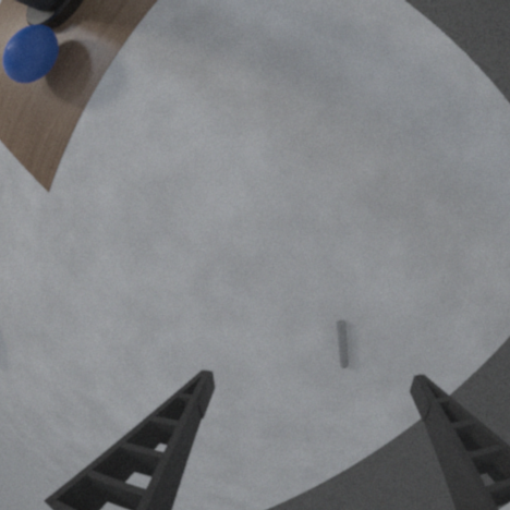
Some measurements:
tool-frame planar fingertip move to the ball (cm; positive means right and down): (-23.7, -22.8)
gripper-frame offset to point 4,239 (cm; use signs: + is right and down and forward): (-37.0, -5.6, 11.4)
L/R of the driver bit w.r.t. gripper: right
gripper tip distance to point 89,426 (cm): 42.7
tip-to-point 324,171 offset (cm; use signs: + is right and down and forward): (1.0, -10.0, 11.1)
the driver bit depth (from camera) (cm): 24.8
